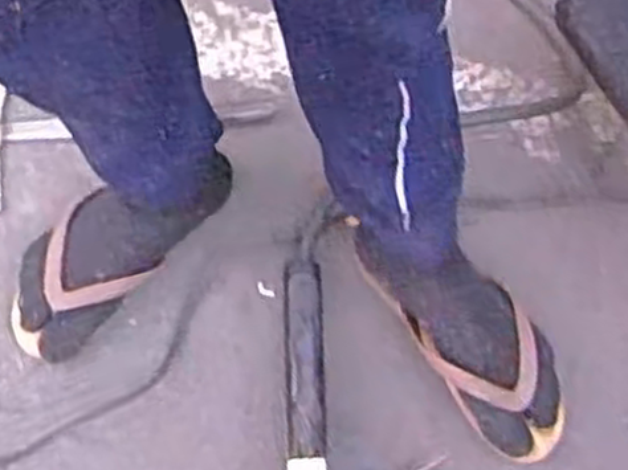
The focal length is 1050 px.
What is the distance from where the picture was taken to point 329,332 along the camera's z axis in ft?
3.035

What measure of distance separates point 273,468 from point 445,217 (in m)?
0.240

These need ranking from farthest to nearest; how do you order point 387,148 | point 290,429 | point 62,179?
point 62,179 > point 290,429 > point 387,148

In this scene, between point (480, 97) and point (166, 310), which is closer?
point (166, 310)

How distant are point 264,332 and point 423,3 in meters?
0.364

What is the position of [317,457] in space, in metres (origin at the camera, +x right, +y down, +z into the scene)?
(0.002, 0.175, 0.850)

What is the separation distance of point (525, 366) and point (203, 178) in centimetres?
32.1

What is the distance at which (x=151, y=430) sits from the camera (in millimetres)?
876

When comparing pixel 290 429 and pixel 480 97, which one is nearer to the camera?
pixel 290 429

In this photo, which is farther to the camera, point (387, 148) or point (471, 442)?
point (471, 442)

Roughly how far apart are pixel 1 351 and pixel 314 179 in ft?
1.059

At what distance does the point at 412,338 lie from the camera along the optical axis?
90.9 cm

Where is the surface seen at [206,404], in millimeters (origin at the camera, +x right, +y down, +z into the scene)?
(-90, 140, 885)

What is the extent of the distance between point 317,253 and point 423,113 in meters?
0.240

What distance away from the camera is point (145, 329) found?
0.927 meters

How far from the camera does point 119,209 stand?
883 millimetres

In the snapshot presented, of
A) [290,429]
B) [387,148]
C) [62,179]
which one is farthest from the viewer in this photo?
[62,179]

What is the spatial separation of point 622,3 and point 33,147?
537 mm

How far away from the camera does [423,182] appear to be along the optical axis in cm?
78.7

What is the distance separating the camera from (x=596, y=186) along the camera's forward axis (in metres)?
0.980

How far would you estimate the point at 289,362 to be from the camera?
2.928 ft

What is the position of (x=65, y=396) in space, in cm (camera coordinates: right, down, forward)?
(-21.0, 13.6, 89.1)

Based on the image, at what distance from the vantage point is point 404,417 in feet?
2.931
